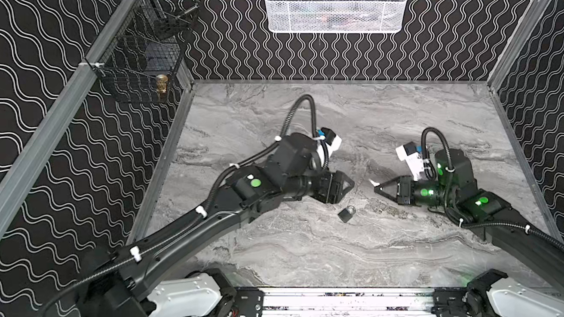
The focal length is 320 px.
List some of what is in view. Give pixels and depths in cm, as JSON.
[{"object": "black padlock farther back", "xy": [345, 214], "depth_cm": 89.5}, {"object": "brass fitting in basket", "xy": [161, 79], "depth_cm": 82.6}, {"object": "aluminium base rail", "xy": [282, 308], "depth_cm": 76.9}]
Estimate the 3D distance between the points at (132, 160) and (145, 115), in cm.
14.7
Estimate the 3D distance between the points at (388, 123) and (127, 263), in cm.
85.4
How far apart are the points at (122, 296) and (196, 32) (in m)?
0.892
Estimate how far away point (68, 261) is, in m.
0.686
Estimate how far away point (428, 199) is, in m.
0.686
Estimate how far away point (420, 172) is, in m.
0.736
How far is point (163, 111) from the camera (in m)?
1.090
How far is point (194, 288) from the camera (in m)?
0.586
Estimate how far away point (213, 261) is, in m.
0.829
